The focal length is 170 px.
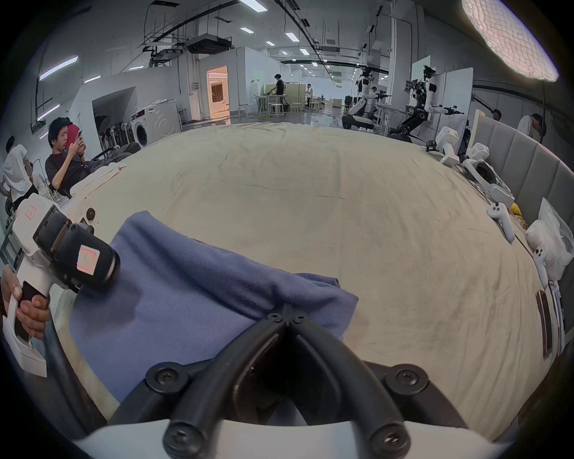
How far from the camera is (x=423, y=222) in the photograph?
217 mm

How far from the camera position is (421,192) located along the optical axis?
29.2 cm

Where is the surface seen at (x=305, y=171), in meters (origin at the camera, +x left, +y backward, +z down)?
(-0.036, -0.326, -0.113)

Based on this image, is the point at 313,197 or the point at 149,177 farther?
the point at 149,177

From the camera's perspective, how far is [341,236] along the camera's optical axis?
0.643ft

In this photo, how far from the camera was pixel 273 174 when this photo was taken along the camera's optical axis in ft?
1.030

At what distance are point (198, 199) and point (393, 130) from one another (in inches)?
113.01

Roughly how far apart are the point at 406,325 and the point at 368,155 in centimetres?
46.2

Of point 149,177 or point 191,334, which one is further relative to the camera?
point 149,177

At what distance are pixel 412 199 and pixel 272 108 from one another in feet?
19.461

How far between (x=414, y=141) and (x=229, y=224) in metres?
2.701

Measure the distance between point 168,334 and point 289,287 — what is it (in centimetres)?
10.3

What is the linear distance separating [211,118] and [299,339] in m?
7.561

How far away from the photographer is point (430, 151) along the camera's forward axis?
65.2 cm

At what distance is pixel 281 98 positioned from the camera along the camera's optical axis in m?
5.035

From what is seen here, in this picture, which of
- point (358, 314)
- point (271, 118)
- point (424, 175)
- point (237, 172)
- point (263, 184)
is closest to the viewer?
point (358, 314)

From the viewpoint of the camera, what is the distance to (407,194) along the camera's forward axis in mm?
278

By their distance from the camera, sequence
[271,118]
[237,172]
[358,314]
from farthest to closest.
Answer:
[271,118] > [237,172] > [358,314]

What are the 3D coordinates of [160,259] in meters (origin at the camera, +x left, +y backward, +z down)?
(0.115, -0.130, 0.027)

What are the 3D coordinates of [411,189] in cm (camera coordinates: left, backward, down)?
(-25.7, -29.5, -8.4)

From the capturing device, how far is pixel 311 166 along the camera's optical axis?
0.347 m

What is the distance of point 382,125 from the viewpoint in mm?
3075

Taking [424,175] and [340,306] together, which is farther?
[424,175]
